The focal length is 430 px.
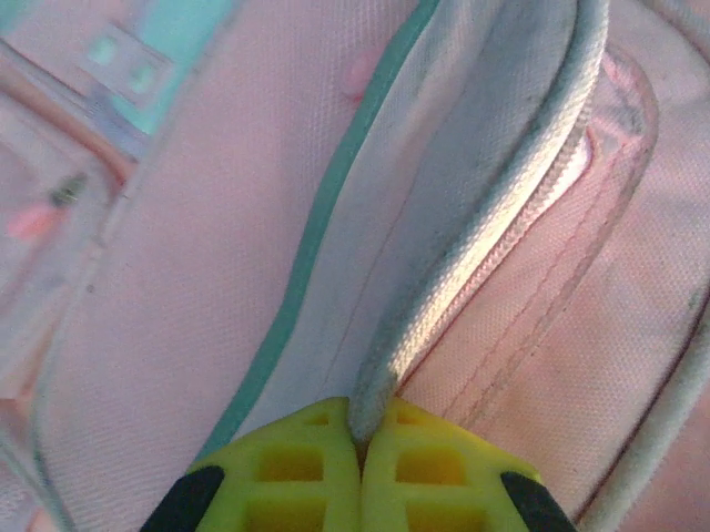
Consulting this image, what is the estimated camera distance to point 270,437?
73mm

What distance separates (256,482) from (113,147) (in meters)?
0.189

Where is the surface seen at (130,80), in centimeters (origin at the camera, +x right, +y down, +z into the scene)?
(-10.6, -8.7, 20.1)

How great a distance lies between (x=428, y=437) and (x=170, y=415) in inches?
5.25

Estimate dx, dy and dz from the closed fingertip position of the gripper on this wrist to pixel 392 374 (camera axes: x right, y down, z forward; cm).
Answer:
(0.5, -1.6, -1.9)

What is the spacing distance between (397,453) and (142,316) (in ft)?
0.470

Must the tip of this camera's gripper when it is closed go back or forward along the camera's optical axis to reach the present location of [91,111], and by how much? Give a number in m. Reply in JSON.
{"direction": "forward", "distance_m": 0.111}

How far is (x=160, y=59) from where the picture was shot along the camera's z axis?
198mm

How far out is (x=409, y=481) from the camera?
73 mm

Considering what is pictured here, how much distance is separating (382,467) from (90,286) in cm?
17.0

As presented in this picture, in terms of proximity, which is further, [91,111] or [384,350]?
[91,111]

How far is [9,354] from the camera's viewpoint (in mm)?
191

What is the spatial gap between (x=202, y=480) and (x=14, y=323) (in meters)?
0.186

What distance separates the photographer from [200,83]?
18.6 centimetres

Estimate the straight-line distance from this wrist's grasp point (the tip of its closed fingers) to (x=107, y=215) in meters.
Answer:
0.159

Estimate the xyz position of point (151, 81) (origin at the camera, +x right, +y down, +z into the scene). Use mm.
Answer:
(-94, -85, 198)

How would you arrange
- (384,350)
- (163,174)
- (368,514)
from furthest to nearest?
(163,174) > (384,350) > (368,514)

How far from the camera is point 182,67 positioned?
0.193 m

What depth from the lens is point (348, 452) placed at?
0.223 ft

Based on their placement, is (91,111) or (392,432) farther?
(91,111)

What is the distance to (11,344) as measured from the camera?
19.1 centimetres

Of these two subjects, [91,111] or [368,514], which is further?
[91,111]

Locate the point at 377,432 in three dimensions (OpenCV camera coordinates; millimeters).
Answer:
(4, 29, 74)

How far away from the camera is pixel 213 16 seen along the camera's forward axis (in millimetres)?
191

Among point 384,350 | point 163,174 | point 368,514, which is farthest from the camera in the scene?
point 163,174
